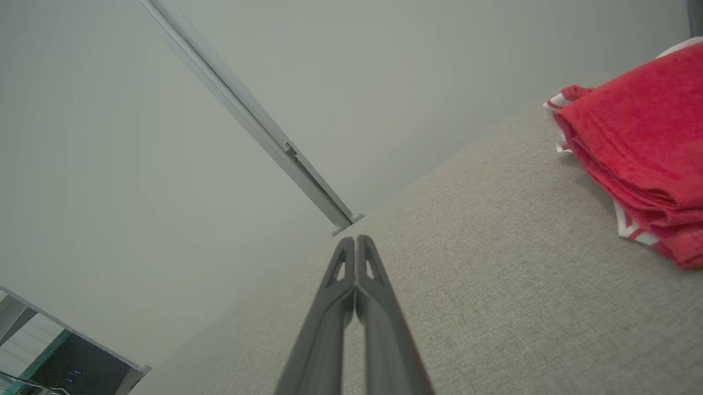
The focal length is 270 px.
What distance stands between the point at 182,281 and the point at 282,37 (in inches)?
29.28

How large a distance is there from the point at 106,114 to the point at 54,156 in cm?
19.3

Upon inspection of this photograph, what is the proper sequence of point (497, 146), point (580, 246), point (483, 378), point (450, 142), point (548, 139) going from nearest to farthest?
1. point (483, 378)
2. point (580, 246)
3. point (548, 139)
4. point (497, 146)
5. point (450, 142)

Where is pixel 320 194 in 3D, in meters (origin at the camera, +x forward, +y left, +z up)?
(0.751, 0.083, 0.068)

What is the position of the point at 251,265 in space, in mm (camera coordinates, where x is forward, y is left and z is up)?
(831, 303, -142)

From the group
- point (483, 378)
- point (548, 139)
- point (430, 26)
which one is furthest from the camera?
point (430, 26)

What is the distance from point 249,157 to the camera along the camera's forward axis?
68.9cm

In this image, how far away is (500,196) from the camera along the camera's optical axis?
0.850ft

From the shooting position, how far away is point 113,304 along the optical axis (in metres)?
0.863

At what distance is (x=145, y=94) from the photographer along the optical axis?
0.609m

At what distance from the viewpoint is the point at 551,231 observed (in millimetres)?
196

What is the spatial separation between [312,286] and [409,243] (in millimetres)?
147

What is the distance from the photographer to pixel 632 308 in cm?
13.5

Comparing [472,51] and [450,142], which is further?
[450,142]

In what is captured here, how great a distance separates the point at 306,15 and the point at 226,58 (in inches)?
7.76

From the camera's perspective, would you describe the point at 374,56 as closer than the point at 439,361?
No

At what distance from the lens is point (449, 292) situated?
0.211 m

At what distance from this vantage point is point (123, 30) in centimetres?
54.9

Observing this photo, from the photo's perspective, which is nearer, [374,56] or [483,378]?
[483,378]

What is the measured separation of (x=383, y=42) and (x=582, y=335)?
0.641 metres

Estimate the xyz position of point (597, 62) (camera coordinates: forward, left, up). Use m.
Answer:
(0.628, -0.597, 0.378)

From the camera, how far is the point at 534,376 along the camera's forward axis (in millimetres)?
141

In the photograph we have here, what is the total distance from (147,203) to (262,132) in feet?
1.231
